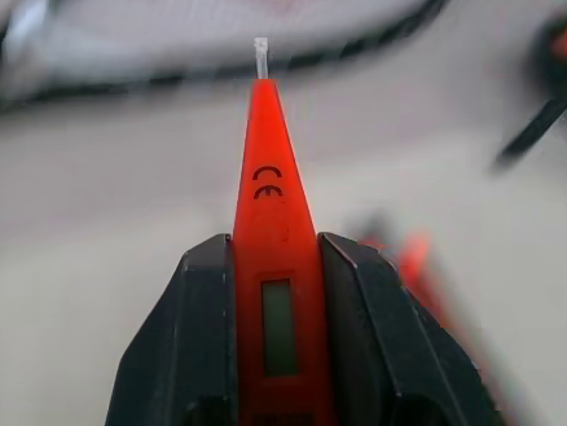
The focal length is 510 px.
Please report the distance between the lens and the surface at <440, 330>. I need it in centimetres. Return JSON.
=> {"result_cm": 6.9}
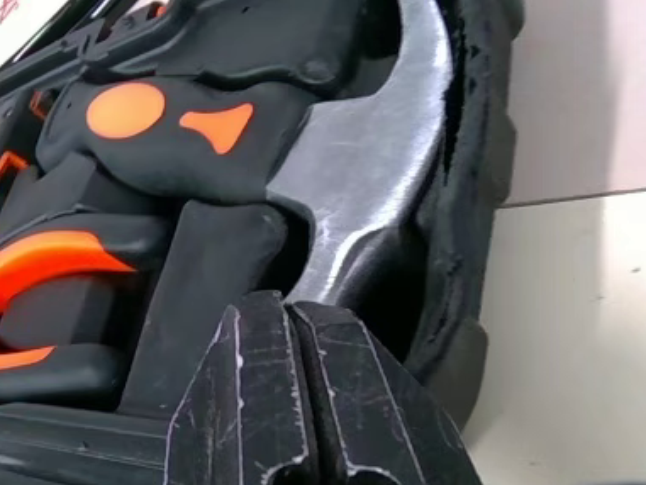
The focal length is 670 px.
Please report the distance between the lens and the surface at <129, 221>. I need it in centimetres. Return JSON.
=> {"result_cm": 16.3}
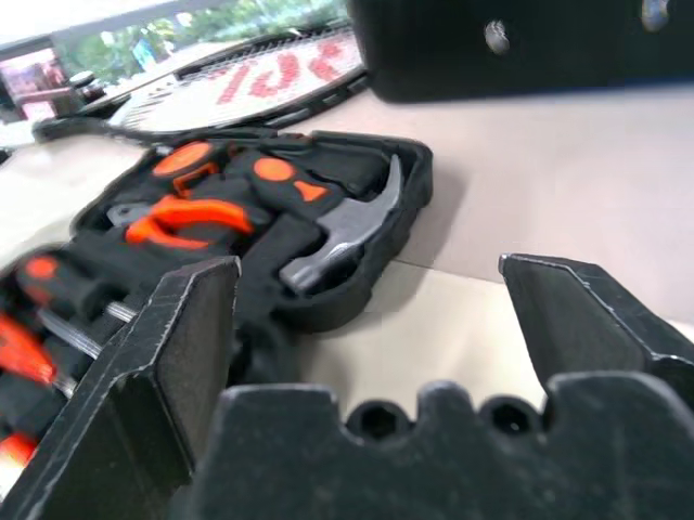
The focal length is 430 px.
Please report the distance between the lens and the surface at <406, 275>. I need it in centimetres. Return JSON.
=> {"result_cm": 21.1}
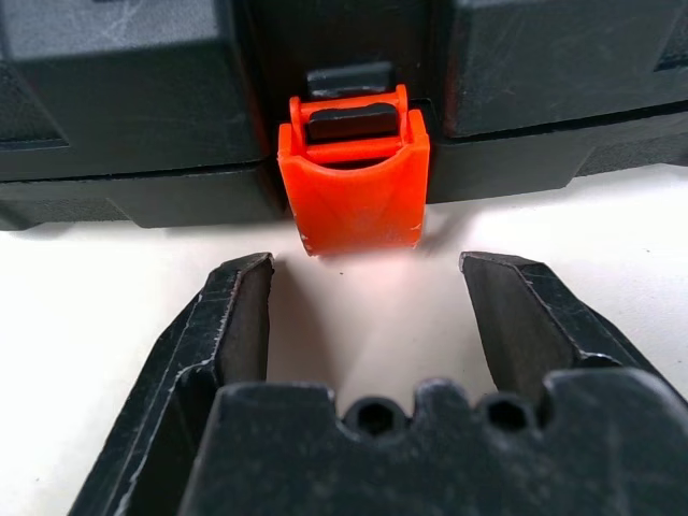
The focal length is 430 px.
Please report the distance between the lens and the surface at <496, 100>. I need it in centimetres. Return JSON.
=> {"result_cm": 7.4}
